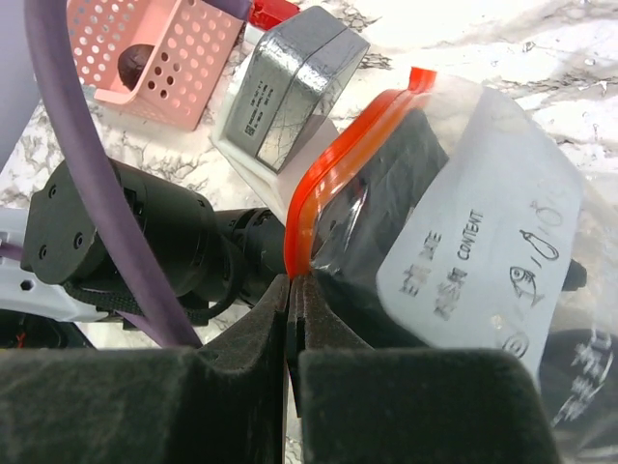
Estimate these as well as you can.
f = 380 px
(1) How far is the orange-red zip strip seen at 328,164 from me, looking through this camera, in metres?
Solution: 0.125 metres from the camera.
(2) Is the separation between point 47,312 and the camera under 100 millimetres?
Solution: Nope
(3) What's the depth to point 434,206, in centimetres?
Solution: Roughly 12.9 centimetres.
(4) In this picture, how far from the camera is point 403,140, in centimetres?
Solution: Around 13.3 centimetres.
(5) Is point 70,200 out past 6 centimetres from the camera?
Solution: Yep
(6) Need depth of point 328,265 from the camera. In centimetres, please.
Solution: 13.0 centimetres.
